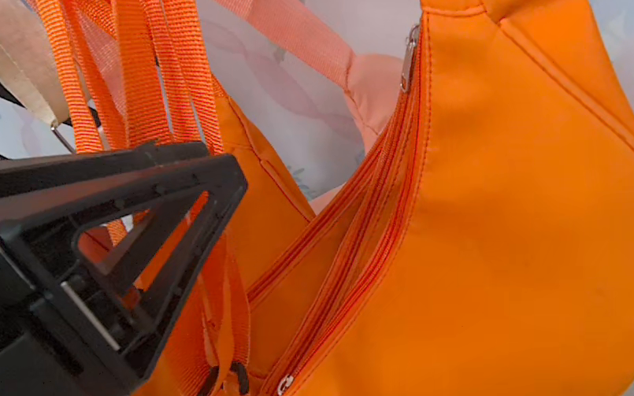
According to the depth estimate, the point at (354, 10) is 51.8 cm from the camera.
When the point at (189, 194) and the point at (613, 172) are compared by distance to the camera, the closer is the point at (189, 194).
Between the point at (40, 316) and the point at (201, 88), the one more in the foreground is the point at (40, 316).
